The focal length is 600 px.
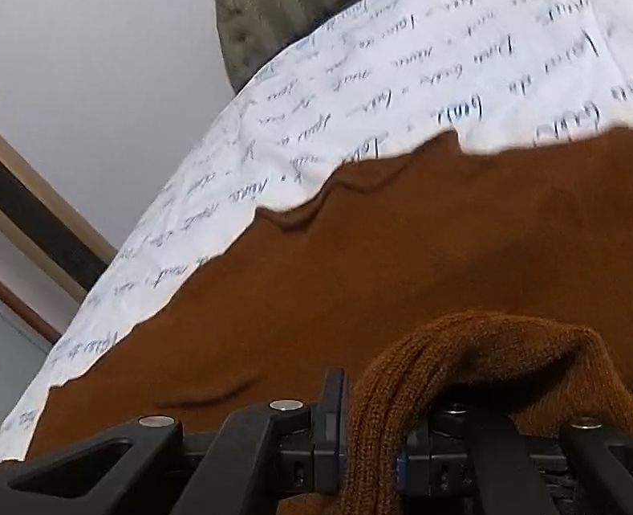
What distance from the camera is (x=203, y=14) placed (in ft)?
3.835

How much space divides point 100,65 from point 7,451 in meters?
0.935

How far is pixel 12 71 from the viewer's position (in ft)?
3.726

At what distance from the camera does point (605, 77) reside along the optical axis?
0.279 meters

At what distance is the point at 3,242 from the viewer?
1.288 meters

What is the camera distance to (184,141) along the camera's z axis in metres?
1.271

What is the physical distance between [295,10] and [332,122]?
2.565 feet

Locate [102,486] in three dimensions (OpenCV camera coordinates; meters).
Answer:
(-0.028, 0.030, 0.070)

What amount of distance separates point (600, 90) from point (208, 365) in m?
0.261

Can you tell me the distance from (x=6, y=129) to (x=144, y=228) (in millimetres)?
696

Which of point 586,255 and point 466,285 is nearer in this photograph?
point 586,255

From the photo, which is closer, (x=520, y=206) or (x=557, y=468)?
(x=557, y=468)

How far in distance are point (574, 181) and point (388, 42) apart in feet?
1.118

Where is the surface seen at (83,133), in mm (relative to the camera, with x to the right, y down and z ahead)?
(-512, -265, 1223)

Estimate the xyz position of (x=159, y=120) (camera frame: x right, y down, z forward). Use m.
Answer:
(-0.343, -0.291, 1.244)

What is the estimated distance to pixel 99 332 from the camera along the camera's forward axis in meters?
0.491

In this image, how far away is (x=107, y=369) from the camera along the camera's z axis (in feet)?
1.394

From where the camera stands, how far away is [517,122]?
31.0 centimetres

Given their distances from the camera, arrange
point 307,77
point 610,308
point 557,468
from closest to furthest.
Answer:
point 557,468
point 610,308
point 307,77

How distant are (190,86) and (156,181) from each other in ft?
0.734

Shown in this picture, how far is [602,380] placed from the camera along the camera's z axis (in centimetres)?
10.4

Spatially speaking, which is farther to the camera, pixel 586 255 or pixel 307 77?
pixel 307 77

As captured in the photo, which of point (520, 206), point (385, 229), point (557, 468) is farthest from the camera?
point (385, 229)
